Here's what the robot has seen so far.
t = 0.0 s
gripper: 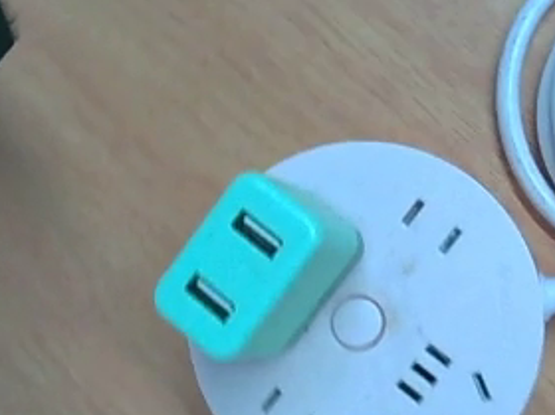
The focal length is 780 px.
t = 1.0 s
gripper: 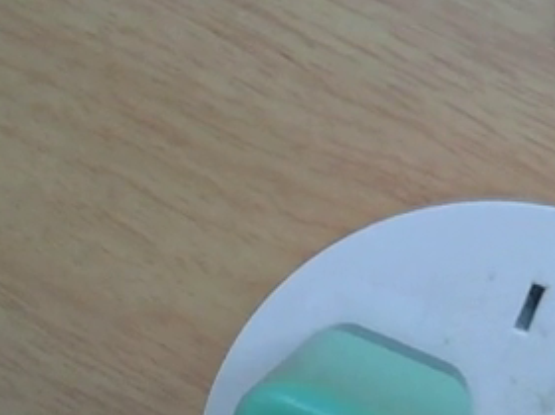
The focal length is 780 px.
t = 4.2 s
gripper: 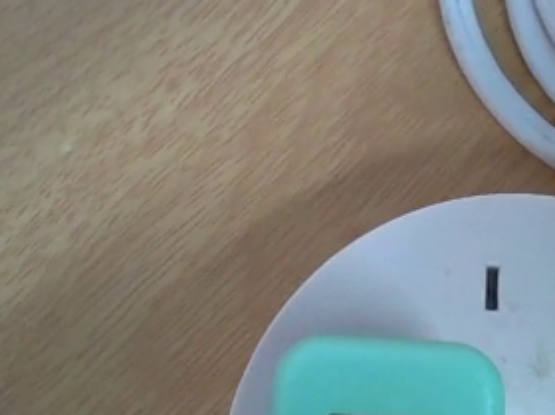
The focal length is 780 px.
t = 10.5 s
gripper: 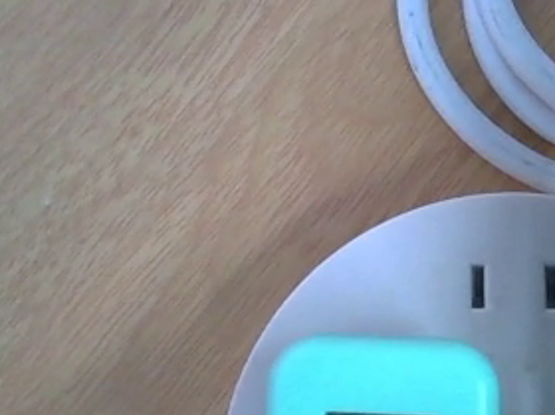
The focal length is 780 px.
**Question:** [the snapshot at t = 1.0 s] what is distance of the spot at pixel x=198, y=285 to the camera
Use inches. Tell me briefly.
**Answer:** About 6.4 inches.

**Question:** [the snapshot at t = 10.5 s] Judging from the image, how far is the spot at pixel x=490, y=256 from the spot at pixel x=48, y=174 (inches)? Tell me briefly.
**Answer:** roughly 4.2 inches

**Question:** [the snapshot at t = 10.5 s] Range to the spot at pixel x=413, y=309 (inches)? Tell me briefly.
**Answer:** Roughly 5.2 inches from the viewpoint.

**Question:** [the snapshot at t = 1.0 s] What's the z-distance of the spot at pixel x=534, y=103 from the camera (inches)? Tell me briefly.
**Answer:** 5.8 inches from the camera.

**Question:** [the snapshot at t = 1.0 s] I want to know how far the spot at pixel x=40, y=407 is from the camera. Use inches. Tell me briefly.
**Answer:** About 6.7 inches from the camera.

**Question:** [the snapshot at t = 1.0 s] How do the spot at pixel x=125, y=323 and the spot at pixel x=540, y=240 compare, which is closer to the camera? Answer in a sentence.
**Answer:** The closer one is the spot at pixel x=540, y=240.

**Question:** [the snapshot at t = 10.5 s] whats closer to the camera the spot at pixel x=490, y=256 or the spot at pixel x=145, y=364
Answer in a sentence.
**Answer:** It looks like the spot at pixel x=490, y=256 is nearer.

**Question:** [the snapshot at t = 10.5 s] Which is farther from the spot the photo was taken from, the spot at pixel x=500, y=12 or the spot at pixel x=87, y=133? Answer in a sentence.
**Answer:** The spot at pixel x=87, y=133 is the more distant one.

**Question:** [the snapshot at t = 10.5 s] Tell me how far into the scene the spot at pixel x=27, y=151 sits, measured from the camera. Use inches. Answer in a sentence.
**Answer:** I'd estimate 7.6 inches.

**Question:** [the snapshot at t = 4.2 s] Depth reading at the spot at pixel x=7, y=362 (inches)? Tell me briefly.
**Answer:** Maybe 6.4 inches.

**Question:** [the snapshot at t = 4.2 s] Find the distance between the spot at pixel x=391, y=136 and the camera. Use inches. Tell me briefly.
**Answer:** 6.5 inches or so.

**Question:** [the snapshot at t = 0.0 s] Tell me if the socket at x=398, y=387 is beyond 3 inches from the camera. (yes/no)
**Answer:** yes

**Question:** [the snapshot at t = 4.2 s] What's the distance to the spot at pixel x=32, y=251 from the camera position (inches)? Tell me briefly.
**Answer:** Looks like 6.6 inches.

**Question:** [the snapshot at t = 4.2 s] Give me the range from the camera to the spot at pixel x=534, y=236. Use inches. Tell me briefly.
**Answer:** Looks like 5.1 inches.

